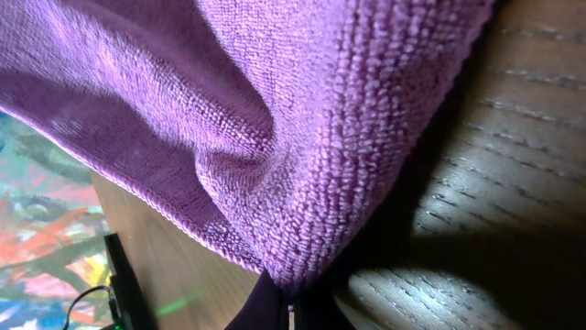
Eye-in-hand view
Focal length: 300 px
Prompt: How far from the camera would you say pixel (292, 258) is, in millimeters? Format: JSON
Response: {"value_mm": 77}

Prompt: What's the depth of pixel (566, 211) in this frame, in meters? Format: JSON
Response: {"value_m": 0.044}

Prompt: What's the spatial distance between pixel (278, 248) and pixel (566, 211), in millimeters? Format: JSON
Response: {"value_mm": 59}

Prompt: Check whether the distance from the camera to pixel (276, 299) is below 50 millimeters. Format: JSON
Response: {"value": false}

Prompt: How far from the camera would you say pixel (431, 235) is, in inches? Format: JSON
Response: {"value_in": 2.4}

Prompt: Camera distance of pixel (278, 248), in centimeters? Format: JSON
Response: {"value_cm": 7.9}

